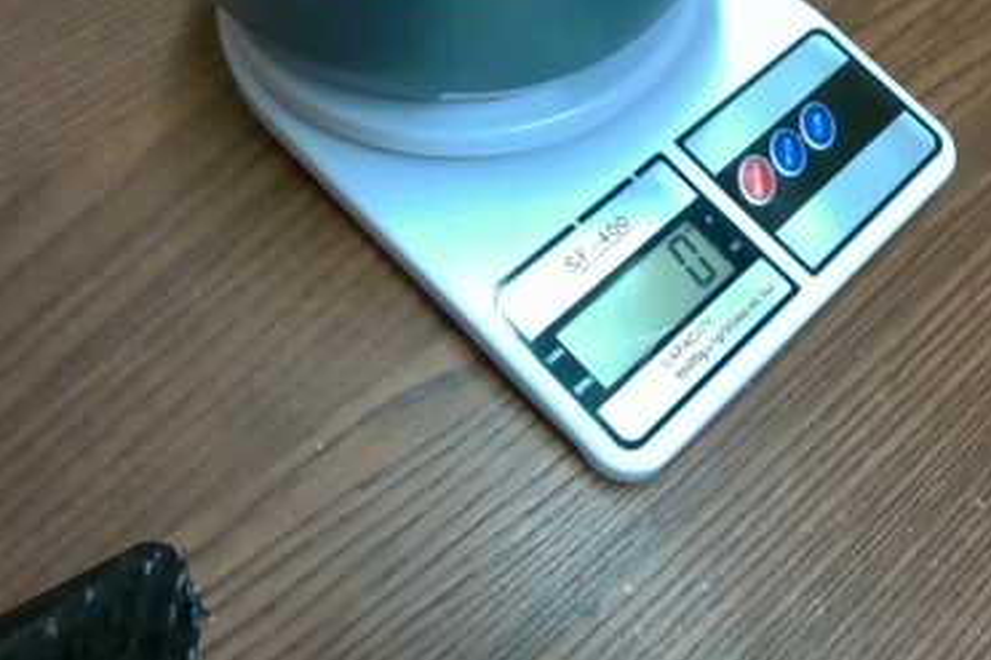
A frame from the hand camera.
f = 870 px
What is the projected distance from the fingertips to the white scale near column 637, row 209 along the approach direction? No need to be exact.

roughly 15 centimeters

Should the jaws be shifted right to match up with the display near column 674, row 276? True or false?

true

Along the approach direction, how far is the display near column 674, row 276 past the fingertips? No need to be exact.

roughly 14 centimeters

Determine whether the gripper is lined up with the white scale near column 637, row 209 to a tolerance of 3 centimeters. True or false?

true

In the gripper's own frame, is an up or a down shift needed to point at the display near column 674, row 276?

down

